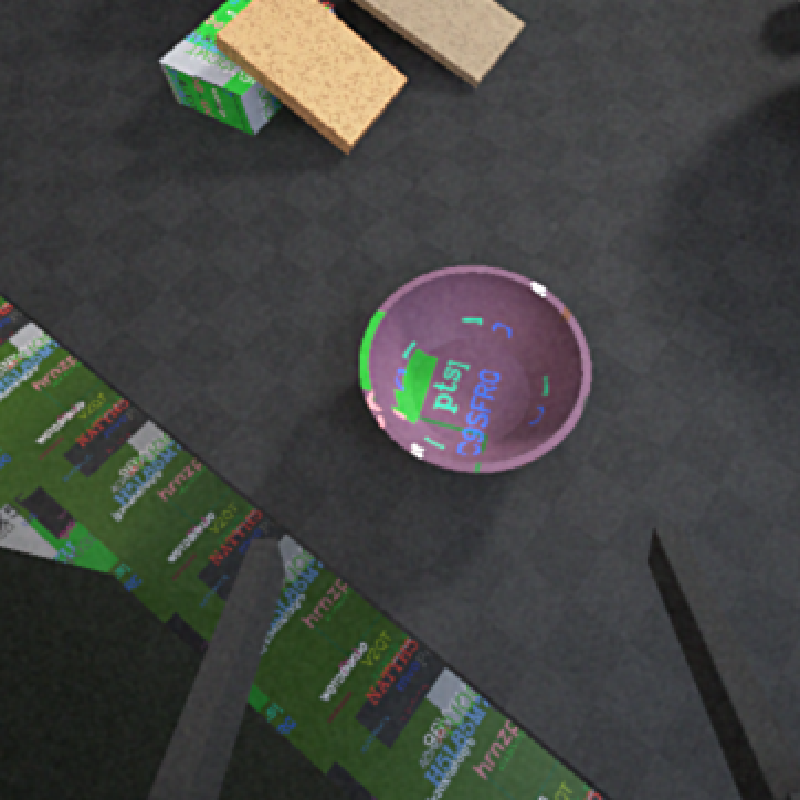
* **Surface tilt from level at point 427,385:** 0°
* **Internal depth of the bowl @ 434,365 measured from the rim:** 2.9 cm
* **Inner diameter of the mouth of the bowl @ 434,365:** 9.1 cm
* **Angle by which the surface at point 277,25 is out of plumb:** 66°
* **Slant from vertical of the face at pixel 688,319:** 90°
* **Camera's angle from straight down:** 24°
